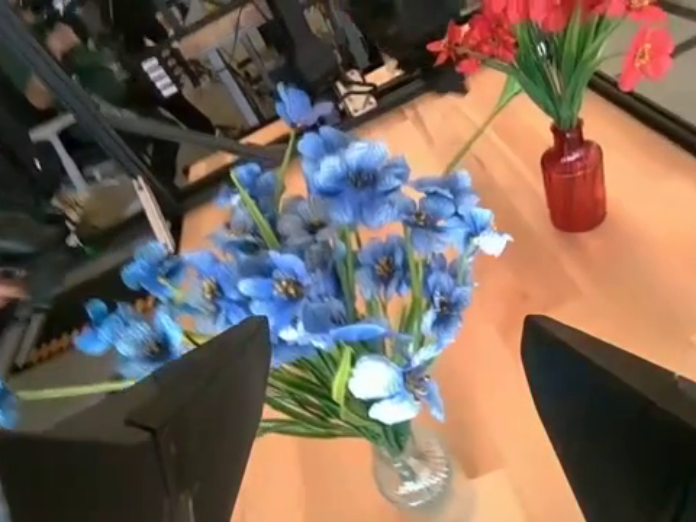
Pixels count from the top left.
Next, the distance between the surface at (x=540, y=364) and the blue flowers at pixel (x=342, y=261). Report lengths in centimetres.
12.9 cm.
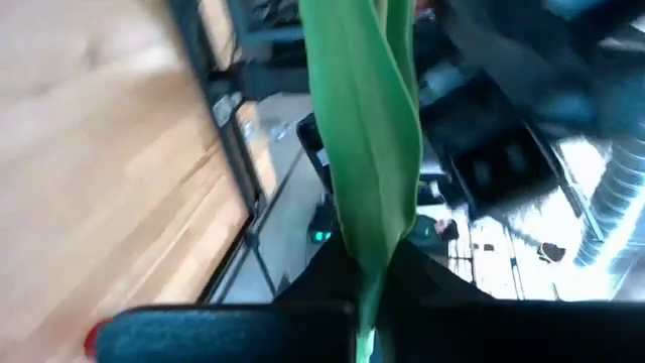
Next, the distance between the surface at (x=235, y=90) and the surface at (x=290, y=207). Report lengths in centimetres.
269.0 cm.
